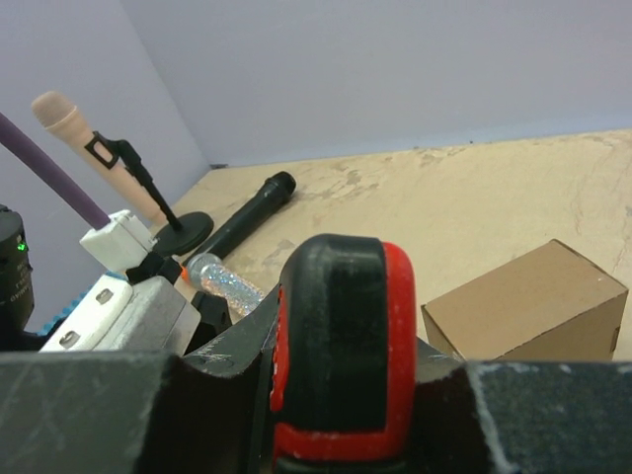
What distance is the spot at pixel <131, 368> from the camera at? Use a full sentence. Looking through the camera, the spot at pixel <131, 368> is about 3.4 centimeters away.
Looking at this photo, what's the depth of the spot at pixel <600, 114>? Use a full sentence. In camera coordinates, the spot at pixel <600, 114> has a depth of 53.5 centimeters.
Depth of the spot at pixel <470, 156> from the viewer? Use a full sentence. Along the camera's viewing axis, the spot at pixel <470, 156> is 58.4 centimeters out.
